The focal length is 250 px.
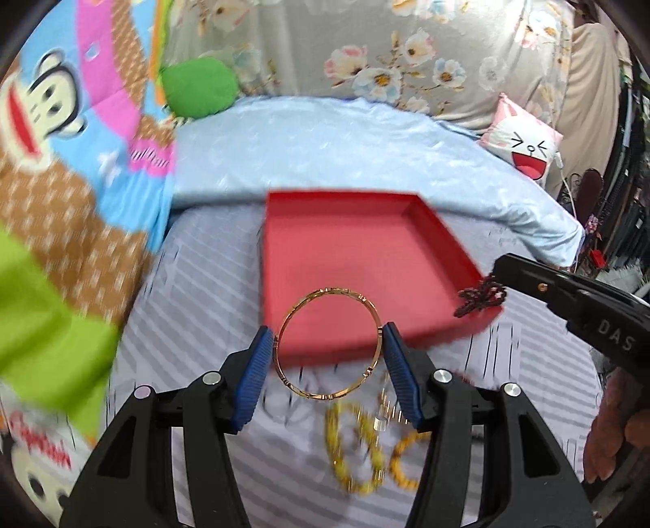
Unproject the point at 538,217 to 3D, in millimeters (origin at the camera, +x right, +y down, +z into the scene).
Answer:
(547, -121, 462)

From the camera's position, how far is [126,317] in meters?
0.225

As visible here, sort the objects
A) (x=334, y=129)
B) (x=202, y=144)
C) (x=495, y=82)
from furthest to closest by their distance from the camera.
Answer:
(x=495, y=82) → (x=334, y=129) → (x=202, y=144)

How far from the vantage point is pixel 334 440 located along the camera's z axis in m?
0.166

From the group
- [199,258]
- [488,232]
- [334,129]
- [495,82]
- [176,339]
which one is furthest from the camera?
[495,82]

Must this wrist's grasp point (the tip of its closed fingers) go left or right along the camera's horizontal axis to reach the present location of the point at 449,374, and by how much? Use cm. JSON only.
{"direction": "right", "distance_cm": 4.2}

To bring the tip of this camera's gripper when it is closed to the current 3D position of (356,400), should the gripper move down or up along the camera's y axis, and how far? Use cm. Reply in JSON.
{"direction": "down", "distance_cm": 8.5}

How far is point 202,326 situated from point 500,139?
1233mm

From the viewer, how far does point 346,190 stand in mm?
356

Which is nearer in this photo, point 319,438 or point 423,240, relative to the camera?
point 319,438

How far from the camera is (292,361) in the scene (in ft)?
0.628

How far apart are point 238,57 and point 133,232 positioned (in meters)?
0.912

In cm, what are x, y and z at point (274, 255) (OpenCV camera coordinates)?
(-6.4, -1.1, 31.0)

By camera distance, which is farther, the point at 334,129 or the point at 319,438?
the point at 334,129

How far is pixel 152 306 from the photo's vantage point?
0.234 metres

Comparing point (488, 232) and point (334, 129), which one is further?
point (334, 129)

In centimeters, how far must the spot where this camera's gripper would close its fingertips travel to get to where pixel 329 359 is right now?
8.4

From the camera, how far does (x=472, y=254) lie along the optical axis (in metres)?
0.353

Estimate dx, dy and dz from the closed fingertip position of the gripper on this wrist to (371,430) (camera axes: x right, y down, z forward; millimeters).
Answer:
(40, 106, 44)

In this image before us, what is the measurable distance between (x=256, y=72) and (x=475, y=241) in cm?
101.7

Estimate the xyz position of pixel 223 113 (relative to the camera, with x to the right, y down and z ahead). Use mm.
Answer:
(-365, -541, 728)

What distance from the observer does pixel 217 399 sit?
66 mm

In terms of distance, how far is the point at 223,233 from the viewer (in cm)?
33.5

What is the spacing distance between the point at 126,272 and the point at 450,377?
0.342 metres

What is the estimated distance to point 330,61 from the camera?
0.783 metres

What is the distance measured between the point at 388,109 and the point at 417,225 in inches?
32.45

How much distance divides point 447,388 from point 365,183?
0.387 metres
